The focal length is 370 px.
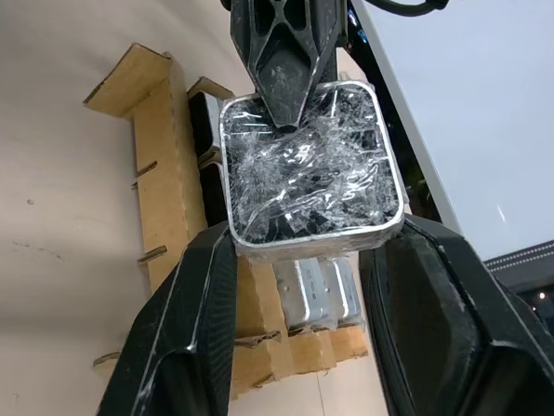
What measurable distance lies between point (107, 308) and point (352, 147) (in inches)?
5.19

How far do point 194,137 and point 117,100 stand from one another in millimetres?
46

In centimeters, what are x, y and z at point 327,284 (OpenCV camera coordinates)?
(3.3, 4.9, 24.0)

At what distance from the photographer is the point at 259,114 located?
0.100 m

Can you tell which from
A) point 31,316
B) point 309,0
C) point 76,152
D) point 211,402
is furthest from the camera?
point 76,152

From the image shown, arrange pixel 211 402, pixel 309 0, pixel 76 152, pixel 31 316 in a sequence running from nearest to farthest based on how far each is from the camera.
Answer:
pixel 211 402 < pixel 309 0 < pixel 31 316 < pixel 76 152

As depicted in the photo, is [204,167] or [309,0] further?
[204,167]

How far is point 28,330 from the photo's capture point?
137 millimetres

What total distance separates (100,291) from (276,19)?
136mm

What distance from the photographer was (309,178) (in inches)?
3.65

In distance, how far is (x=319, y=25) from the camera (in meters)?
0.094

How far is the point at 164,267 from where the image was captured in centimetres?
17.2

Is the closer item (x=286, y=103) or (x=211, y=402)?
(x=211, y=402)

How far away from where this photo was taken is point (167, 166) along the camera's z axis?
18.3 centimetres

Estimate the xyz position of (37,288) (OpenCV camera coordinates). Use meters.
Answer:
(-0.095, 0.032, 0.144)

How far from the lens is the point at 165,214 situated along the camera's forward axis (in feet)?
0.583

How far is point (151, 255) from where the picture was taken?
17.8 centimetres

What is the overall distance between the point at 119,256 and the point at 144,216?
0.91 inches

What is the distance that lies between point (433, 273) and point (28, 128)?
0.594 feet

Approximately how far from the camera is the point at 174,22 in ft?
0.964

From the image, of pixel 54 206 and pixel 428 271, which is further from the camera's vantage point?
pixel 54 206

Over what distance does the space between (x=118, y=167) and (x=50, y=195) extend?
1.64 inches

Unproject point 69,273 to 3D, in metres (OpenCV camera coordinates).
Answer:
(-0.089, 0.028, 0.156)
